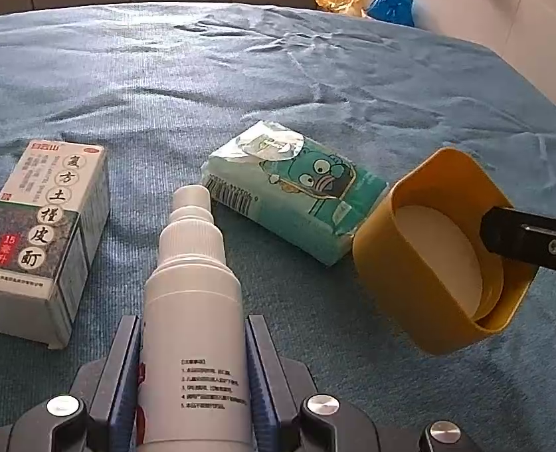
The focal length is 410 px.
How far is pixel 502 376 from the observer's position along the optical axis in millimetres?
155

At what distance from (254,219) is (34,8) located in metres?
1.503

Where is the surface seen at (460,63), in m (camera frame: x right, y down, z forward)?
(0.225, -0.186, 0.425)

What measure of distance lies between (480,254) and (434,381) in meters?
0.056

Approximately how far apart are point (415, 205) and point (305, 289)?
2.27 inches

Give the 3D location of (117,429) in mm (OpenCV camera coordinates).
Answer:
(-31, 42, 71)

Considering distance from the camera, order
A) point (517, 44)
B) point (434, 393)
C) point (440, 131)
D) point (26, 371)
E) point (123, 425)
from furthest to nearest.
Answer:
point (517, 44) → point (440, 131) → point (434, 393) → point (26, 371) → point (123, 425)

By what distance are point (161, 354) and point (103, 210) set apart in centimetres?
9.2

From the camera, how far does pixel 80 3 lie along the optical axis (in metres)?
1.184

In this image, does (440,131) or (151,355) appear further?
(440,131)

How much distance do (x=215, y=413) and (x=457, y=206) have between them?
130 mm

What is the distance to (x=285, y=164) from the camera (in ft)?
0.615

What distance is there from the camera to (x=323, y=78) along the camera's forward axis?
1.025ft

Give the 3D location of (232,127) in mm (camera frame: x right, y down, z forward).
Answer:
(-27, -59, 240)

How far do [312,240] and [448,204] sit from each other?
61 millimetres

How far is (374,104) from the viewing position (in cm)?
29.7

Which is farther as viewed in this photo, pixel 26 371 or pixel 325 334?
pixel 325 334

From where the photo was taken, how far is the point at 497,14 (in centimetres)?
61.3

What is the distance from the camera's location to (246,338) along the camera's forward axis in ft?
0.352

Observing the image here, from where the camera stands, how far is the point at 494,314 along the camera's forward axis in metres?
0.143

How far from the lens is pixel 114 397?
7.7 cm

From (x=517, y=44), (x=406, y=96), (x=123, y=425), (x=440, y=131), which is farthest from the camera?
(x=517, y=44)

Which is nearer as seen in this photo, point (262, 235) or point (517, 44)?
point (262, 235)
